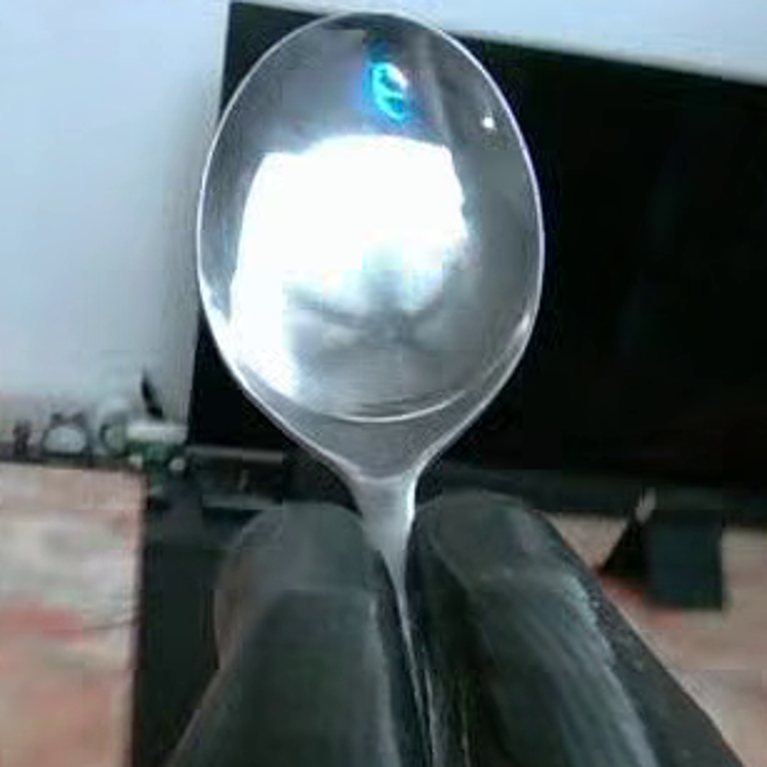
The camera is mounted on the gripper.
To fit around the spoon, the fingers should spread 0.04 metres.
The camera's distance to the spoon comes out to 0.12 metres.
